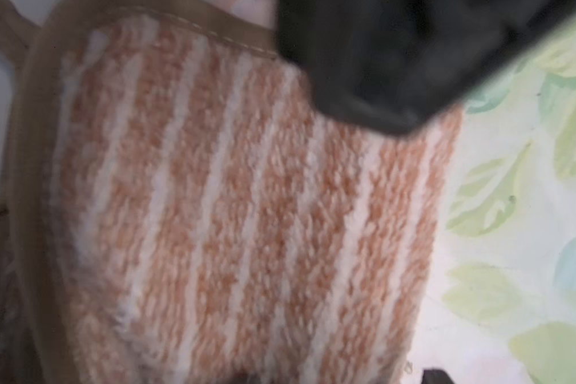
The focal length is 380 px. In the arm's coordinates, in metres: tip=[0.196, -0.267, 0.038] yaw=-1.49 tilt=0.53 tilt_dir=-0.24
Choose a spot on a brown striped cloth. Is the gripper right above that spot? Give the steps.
Brown striped cloth: at (210, 234)
Spot straight below the gripper: (344, 367)
Offset right in the image ≈ -0.031 m
Offset up in the image ≈ 0.033 m
Image right, in the arm's axes = (cos(yaw), sin(yaw)) = (cos(-1.49), sin(-1.49)) = (0.081, -0.997)
Image up, in the arm's axes = (-sin(yaw), cos(yaw)) = (0.997, 0.081)
Move = offset right × image right + offset up × image up = -0.031 × (0.081, -0.997) + 0.033 × (0.997, 0.081) = (0.030, 0.034) m
New position = tip + move = (0.196, -0.267) + (0.030, 0.034) = (0.226, -0.233) m
Length of the move = √(0.030² + 0.034²) = 0.045 m
Lined up (within 0.02 m)? 0.045 ≥ 0.02, so no
